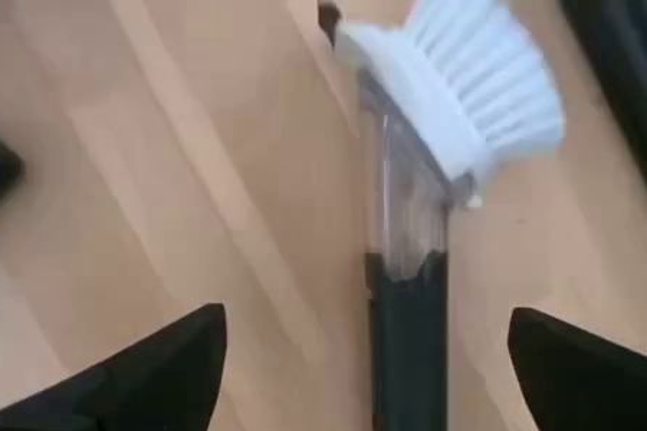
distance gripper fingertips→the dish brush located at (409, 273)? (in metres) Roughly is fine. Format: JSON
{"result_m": 0.06}
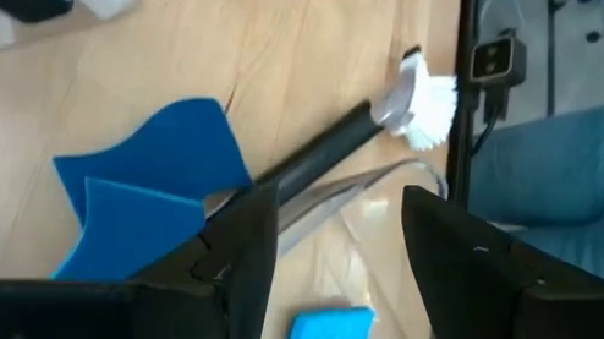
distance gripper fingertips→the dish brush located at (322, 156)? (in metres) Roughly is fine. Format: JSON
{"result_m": 0.18}
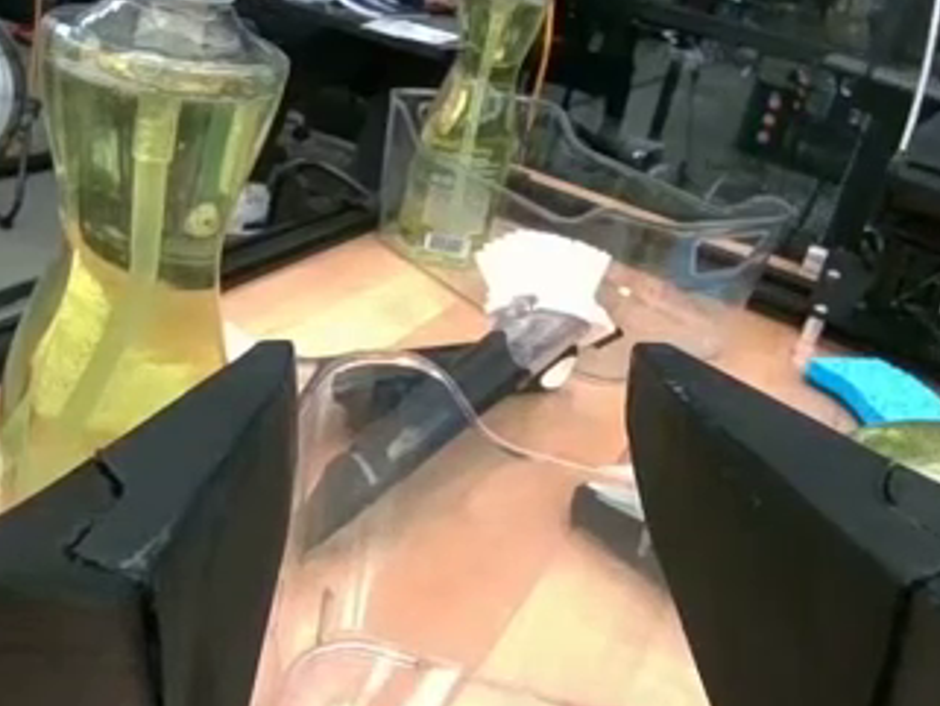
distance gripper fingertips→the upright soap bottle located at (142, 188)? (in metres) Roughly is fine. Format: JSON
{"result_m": 0.15}
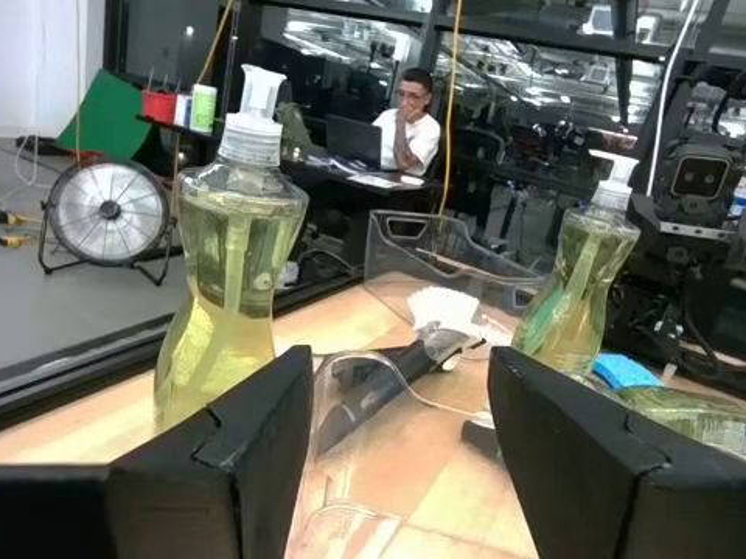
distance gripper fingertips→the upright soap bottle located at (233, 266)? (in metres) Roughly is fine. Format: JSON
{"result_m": 0.15}
